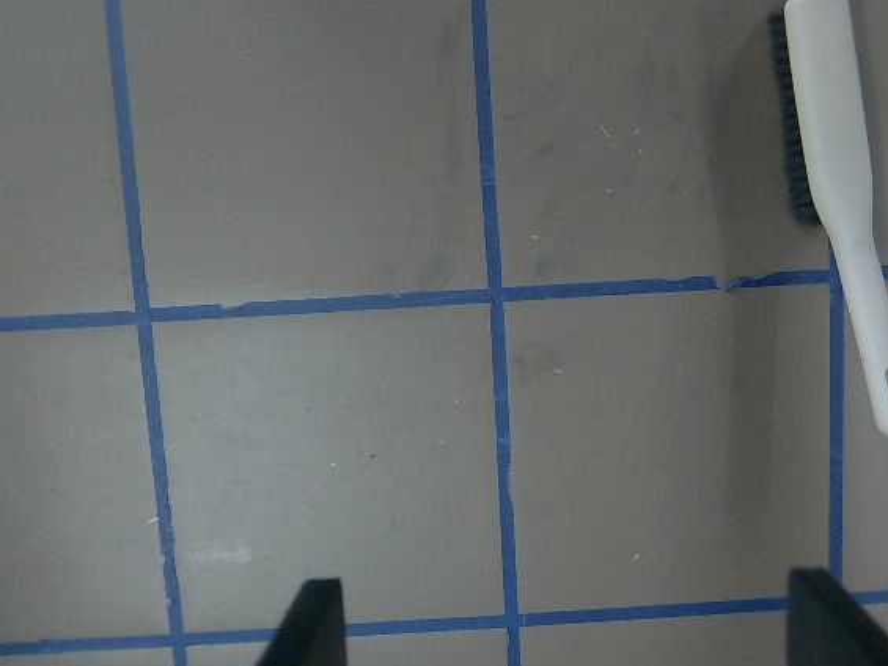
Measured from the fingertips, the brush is 37.5 centimeters away.
